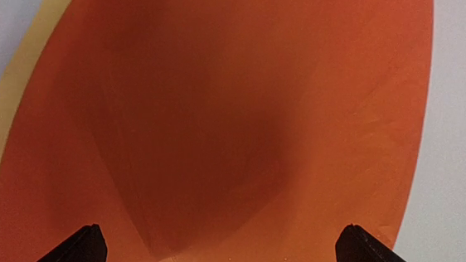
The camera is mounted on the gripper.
How much lateral travel brings the tool tip in line with the thin yellow strip at pixel (16, 74)? -> 12.0 cm to the left.
What distance along the pointing axis separates the jaws from the thin yellow strip at pixel (16, 74)? -> Roughly 6.2 cm.
Seen from my wrist camera, is the thin yellow strip at pixel (16, 74) above or below my line, and how far? -> 4.4 cm up.
